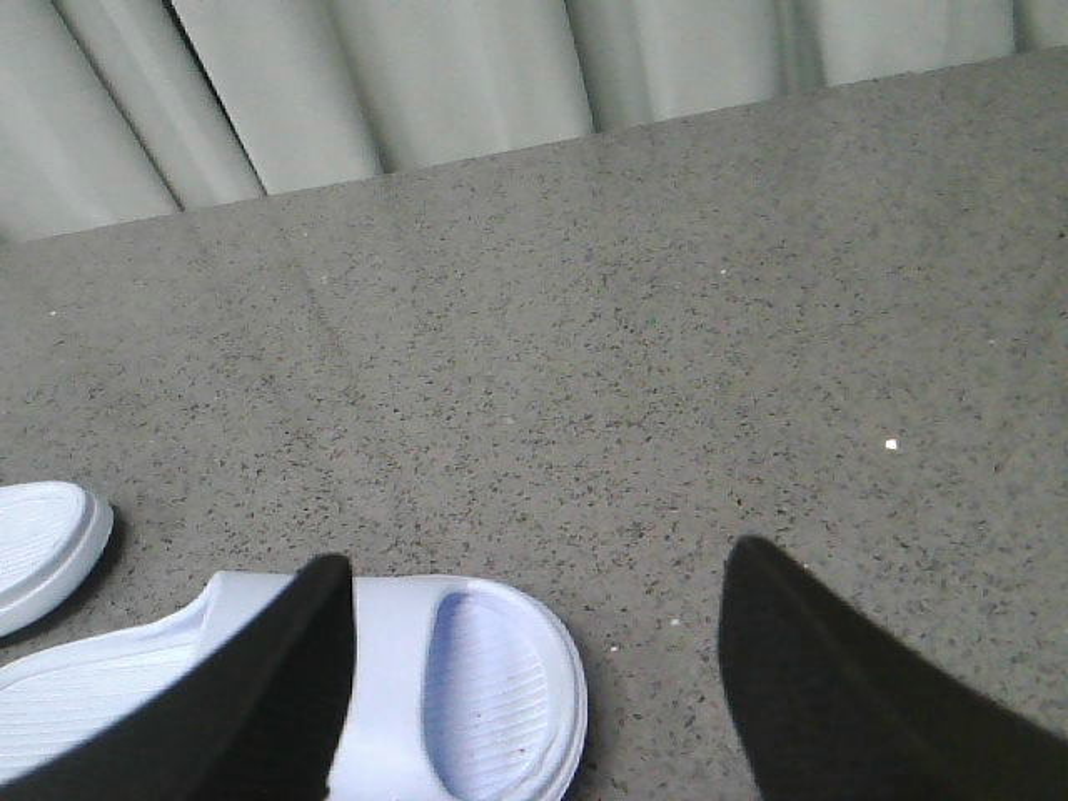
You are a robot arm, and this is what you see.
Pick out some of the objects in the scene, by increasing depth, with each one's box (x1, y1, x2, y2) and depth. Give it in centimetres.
white slipper: [0, 572, 586, 801]; 28.2 cm
white slipper: [0, 482, 113, 636]; 36.9 cm
white curtain: [0, 0, 1068, 240]; 62.4 cm

